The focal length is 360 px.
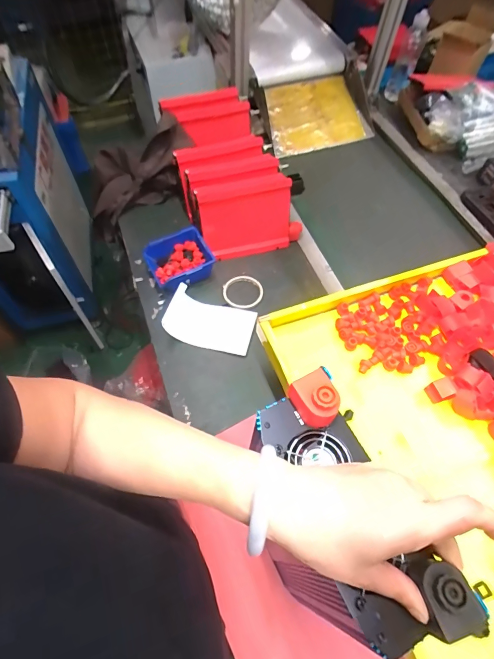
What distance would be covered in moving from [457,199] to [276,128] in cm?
52.2

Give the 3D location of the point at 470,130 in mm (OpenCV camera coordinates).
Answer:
(593, -529, 968)

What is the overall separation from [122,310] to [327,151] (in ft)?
3.140

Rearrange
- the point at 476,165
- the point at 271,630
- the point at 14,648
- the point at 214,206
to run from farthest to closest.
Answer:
the point at 476,165 → the point at 214,206 → the point at 271,630 → the point at 14,648

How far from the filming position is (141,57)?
3.940ft

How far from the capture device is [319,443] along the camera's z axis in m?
0.317

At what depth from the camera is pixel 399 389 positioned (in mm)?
600

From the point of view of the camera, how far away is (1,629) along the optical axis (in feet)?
0.511

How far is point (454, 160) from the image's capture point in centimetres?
99.4

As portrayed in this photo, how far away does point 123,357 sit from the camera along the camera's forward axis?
1544 mm

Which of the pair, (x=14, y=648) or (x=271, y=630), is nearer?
(x=14, y=648)

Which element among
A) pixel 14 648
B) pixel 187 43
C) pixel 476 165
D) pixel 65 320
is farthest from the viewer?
pixel 65 320

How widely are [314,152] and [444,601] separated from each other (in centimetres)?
107.2

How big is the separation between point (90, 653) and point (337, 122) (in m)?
1.200

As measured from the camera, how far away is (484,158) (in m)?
0.962

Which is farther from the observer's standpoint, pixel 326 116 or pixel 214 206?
pixel 326 116

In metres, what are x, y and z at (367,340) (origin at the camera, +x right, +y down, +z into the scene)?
(0.204, 0.019, 0.618)

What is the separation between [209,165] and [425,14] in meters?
0.764

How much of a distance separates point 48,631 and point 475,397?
1.854 feet

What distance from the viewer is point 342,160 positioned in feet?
3.585

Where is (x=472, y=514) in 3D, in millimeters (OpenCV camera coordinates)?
(140, 114, 225)

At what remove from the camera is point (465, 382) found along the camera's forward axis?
1.784 ft

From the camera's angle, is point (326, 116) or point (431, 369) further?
point (326, 116)
